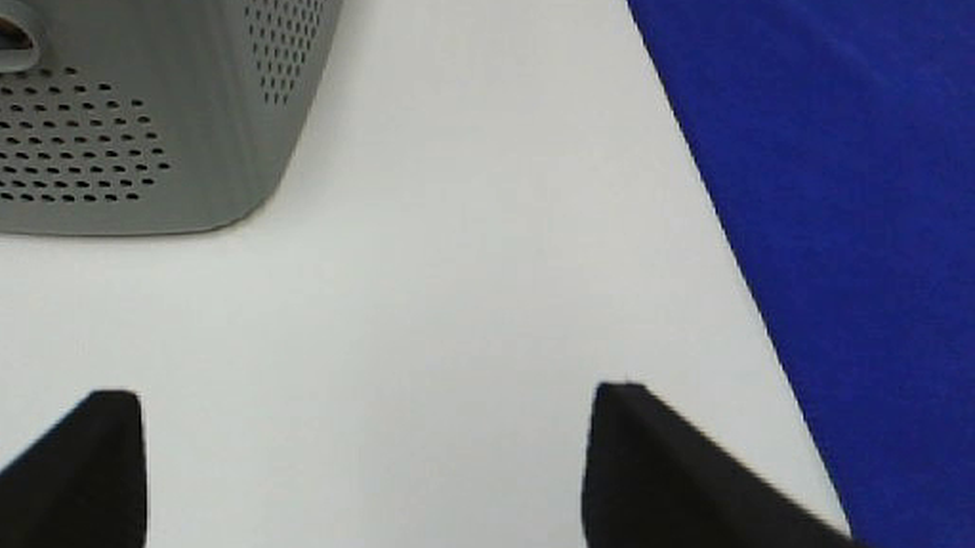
Left or right: where is the towel seen at (825,77) relative to the jaws? Use a full sentence.

Measured against the claw, the towel seen at (825,77) lies right.

Is the towel seen at (825,77) still farther away than 0.2 meters along the line the tool tip is pointing?

Yes.

